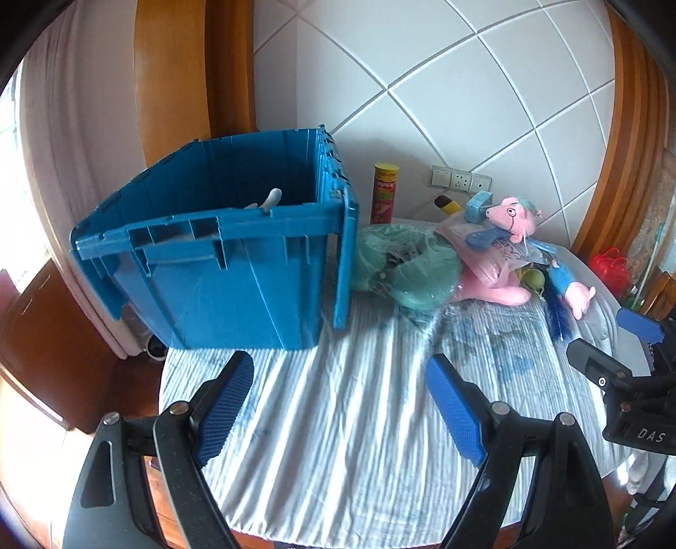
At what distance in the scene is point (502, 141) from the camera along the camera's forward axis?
713 millimetres

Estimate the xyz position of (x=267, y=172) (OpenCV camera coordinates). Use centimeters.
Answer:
(-21.8, -35.1, 73.3)

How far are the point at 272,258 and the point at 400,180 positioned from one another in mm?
745

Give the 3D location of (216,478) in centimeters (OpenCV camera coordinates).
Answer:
(-18.3, 29.1, 28.0)

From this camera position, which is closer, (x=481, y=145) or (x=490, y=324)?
(x=490, y=324)

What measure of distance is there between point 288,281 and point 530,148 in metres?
1.05

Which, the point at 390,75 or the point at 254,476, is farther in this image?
the point at 390,75

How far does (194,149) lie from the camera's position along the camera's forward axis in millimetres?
597

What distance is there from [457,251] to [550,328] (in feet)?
1.12

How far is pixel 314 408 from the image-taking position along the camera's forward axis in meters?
0.39

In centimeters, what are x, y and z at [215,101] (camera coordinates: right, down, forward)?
(-38.8, -58.4, 60.0)

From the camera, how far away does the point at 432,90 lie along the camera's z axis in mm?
638

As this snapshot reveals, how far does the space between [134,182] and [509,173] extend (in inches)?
46.64

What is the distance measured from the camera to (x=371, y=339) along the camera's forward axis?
0.49 meters

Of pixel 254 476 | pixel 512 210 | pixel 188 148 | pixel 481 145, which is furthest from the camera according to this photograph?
pixel 481 145

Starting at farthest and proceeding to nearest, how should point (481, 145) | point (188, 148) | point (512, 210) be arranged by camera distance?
point (481, 145) → point (188, 148) → point (512, 210)

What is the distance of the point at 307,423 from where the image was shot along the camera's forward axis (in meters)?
0.36

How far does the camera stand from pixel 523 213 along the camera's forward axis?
45.7 centimetres

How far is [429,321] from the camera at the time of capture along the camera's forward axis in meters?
0.52

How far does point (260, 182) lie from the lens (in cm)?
74.9

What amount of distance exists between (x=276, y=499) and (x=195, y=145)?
0.86m

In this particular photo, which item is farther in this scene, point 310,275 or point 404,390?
point 404,390

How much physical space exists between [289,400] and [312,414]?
45mm
